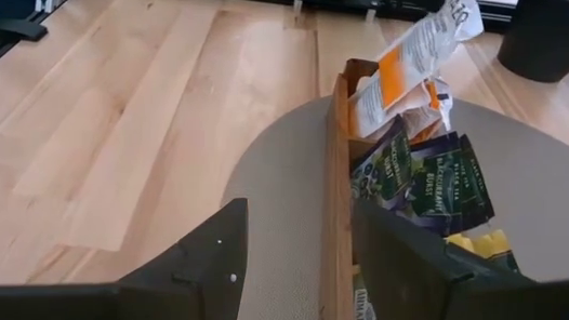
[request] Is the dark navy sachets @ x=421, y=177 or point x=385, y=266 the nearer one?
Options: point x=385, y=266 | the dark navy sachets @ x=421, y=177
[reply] point x=385, y=266
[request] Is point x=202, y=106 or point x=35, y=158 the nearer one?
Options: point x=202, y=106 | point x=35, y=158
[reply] point x=35, y=158
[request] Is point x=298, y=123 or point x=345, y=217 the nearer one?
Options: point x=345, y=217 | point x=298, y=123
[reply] point x=345, y=217
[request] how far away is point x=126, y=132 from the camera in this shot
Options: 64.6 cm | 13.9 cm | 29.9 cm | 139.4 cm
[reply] 29.9 cm
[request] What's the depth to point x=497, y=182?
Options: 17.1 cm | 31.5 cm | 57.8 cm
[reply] 31.5 cm
